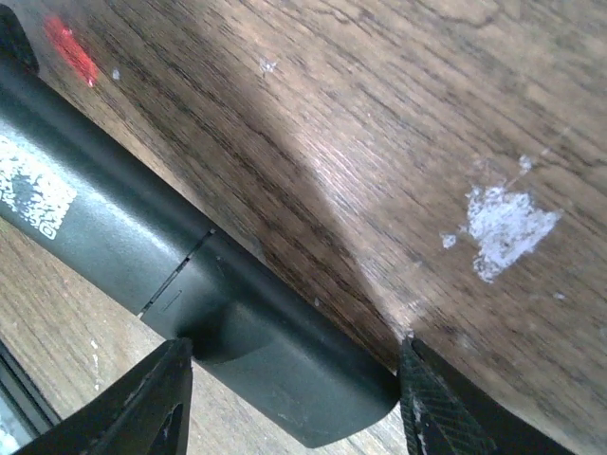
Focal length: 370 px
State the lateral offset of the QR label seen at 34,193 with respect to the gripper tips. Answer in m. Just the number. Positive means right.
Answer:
-0.061
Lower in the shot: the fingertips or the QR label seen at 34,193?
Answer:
the fingertips
